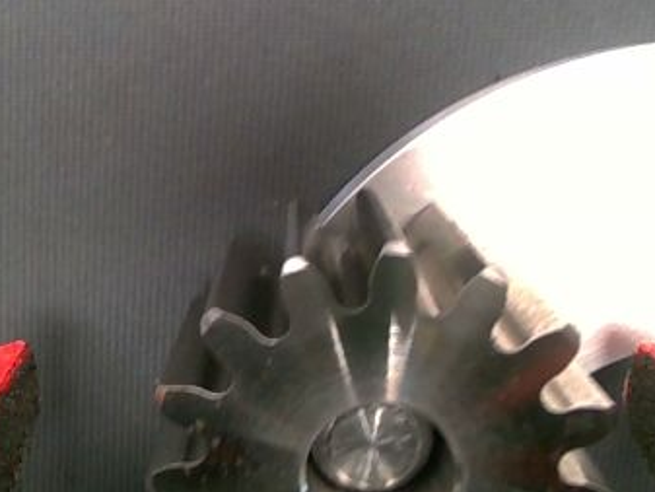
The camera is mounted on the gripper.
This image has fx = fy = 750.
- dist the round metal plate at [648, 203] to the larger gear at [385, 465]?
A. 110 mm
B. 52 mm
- B. 52 mm
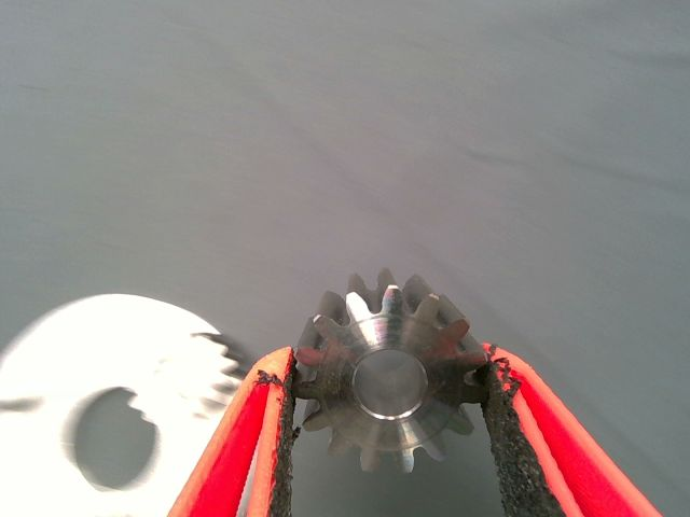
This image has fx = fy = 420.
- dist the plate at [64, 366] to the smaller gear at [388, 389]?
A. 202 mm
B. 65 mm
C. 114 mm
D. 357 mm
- A. 202 mm
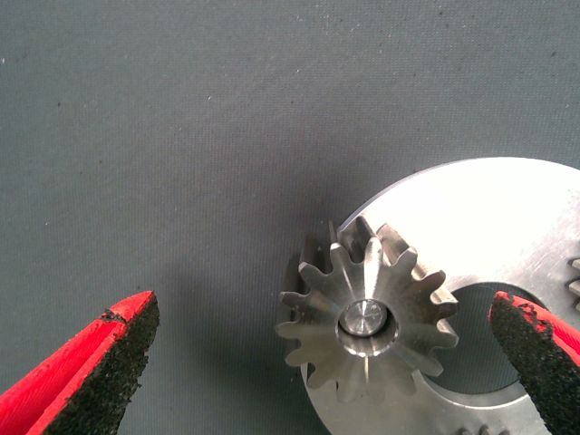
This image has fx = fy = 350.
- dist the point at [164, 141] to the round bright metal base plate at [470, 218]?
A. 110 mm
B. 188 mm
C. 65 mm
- A. 110 mm
